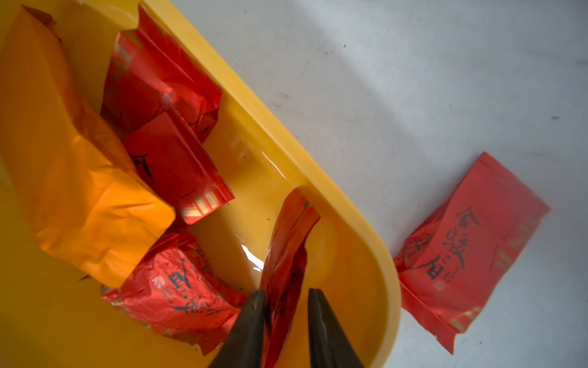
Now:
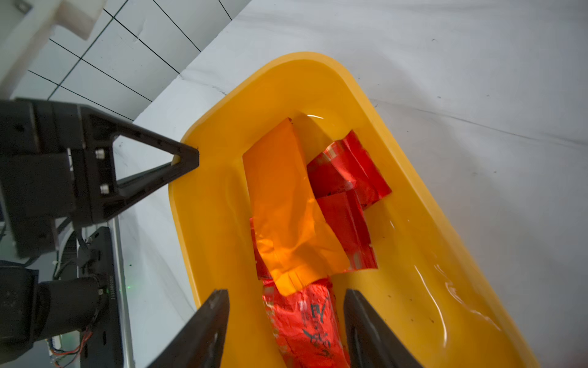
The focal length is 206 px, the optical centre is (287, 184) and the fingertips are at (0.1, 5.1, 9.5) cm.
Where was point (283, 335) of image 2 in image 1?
[156, 323]
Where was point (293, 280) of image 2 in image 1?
[117, 265]
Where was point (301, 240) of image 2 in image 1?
[91, 207]
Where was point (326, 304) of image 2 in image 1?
[185, 266]
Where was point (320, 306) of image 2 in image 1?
[181, 271]
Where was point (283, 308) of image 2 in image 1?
[137, 297]
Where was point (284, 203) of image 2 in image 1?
[54, 162]
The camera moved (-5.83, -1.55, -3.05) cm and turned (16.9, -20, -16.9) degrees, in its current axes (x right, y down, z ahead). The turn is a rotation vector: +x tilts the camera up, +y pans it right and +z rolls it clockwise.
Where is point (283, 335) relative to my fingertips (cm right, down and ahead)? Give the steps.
In image 1: (156, 323)
Lens distortion: small
With the camera's turn undone = (156, 323) rotated by (-16.9, 20, 16.9) degrees = (181, 352)
Shift in x = 181 - 283 = -102 px
Pixels from centre = 181 - 287 = -106 px
Depth = (focal length * move right - pixels from centre * move ahead) / shift = (206 * (-5.83) - (-106) * (-3.05)) / (-102) = (-1200.98 - 323.3) / (-102) = -1524.28 / (-102) = 14.9 cm
Right of the camera ~ -0.3 cm
Down from the camera ~ 10.2 cm
Offset = (right, down, depth) - fingertips = (-0.3, 10.2, 14.9) - (0.1, 5.1, 9.5) = (-0.4, 5.1, 5.4) cm
Between the fingers? no
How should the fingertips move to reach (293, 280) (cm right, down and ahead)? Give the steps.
In image 1: (117, 265)
Lens distortion: small
With the camera's turn undone = (117, 265) rotated by (-16.9, 20, 16.9) degrees = (180, 276)
Shift in x = 180 - 293 = -113 px
Pixels from centre = 180 - 287 = -107 px
Depth = (focal length * move right - pixels from centre * move ahead) / shift = (206 * (-5.83) - (-107) * (-3.05)) / (-113) = (-1200.98 - 326.35) / (-113) = -1527.33 / (-113) = 13.5 cm
Right of the camera ~ 0.4 cm
Down from the camera ~ 5.9 cm
Offset = (right, down, depth) - fingertips = (0.4, 5.9, 13.5) - (0.1, 5.1, 9.5) = (0.3, 0.8, 4.0) cm
Between the fingers? no
